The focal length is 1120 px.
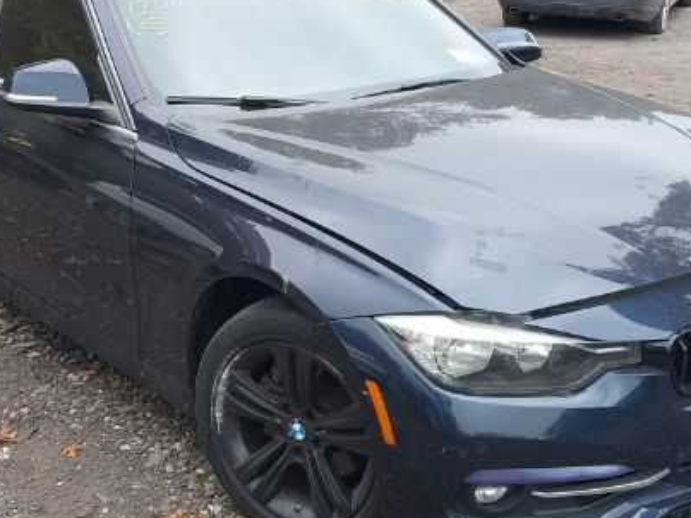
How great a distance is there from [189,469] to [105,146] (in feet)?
3.77

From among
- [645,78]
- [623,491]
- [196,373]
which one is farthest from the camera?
[645,78]

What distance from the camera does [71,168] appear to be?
393 cm

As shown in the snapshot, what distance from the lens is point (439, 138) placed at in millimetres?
3621

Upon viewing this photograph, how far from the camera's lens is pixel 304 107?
3.86m

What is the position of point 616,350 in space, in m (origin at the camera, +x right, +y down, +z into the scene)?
(0.70, 0.24, 2.92)

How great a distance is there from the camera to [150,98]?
376 cm

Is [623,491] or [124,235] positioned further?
[124,235]

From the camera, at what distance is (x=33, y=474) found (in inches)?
154

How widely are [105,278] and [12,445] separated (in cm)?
77

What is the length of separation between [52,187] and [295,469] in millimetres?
1419

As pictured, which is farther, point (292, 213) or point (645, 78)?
point (645, 78)

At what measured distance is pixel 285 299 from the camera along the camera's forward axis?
10.5 feet

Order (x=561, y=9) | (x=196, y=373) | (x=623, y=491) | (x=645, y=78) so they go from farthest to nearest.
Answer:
(x=561, y=9) > (x=645, y=78) > (x=196, y=373) > (x=623, y=491)

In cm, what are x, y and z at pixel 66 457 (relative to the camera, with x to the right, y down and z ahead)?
(-101, 71, 402)

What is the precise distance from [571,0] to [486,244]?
1052 centimetres

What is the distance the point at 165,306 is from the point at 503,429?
1.28m

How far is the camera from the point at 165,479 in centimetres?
386

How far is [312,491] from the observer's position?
3297 mm

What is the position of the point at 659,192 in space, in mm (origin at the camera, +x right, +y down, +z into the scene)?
(941, -198, 3399)

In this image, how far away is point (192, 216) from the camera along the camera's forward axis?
11.4 feet

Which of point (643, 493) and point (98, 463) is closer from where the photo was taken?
point (643, 493)

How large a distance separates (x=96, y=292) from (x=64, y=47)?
0.91m
